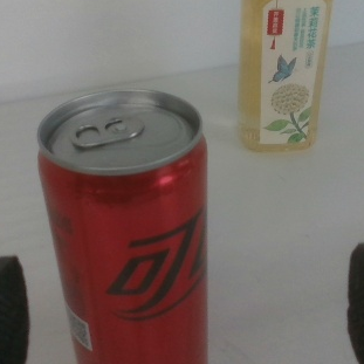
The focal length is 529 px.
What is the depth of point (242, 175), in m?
0.405
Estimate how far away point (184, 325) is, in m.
0.199
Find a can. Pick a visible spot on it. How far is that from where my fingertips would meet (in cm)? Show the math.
Where the fingertips would meet: at (190, 291), depth ≈ 11.9 cm
Can: at (128, 236), depth ≈ 16.5 cm
Forward = object depth - fingertip depth = 16.5 - 11.9 = 4.6 cm
Right of the fingertips ≈ -1.8 cm
Down from the fingertips ≈ -0.5 cm
Total distance = √(forward² + right² + down²) = √(4.6² + (-1.8)² + (-0.5)²) = 5.0 cm
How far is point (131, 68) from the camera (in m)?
0.555
